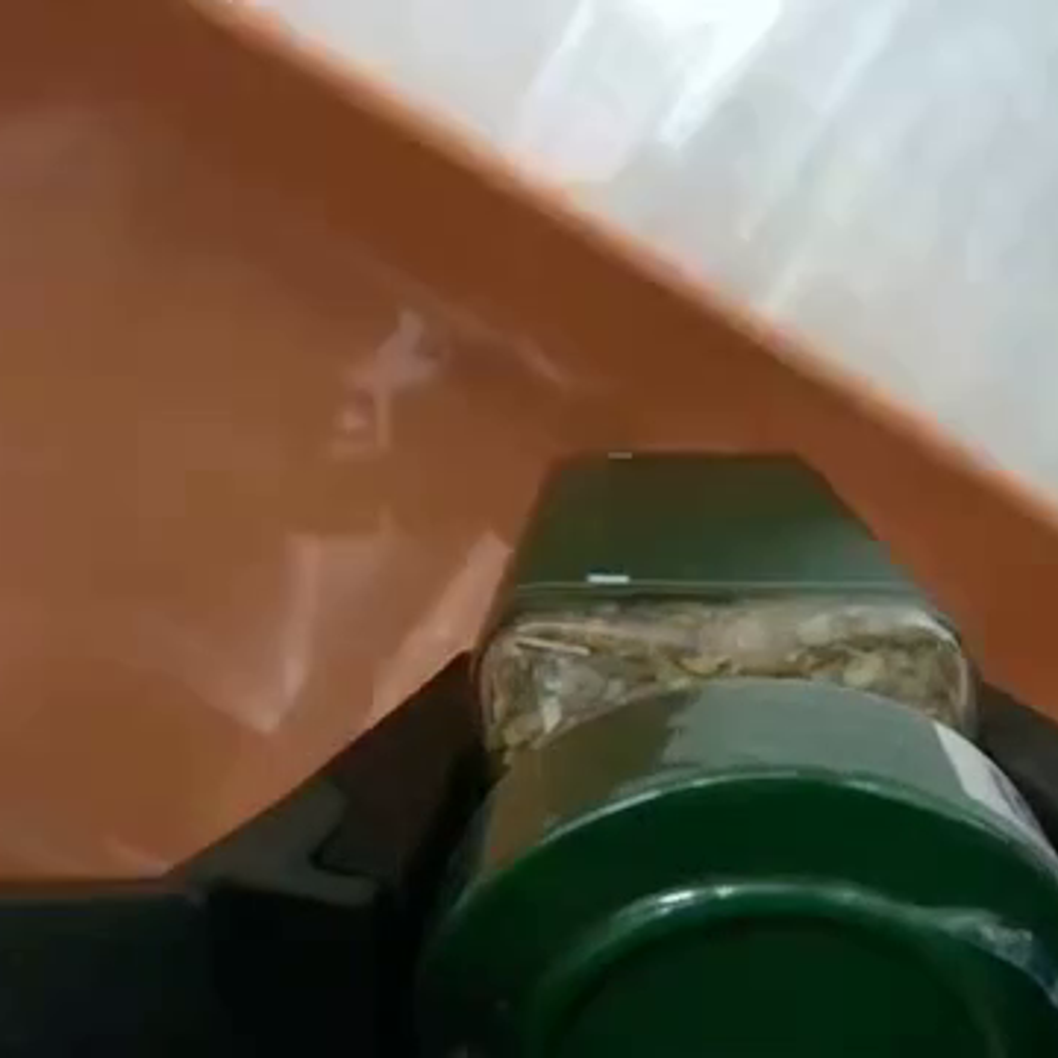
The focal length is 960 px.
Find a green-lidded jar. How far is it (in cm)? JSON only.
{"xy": [703, 571], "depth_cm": 8.7}
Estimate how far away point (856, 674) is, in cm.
7.8
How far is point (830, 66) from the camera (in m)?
0.20
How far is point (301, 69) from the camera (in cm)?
18.5
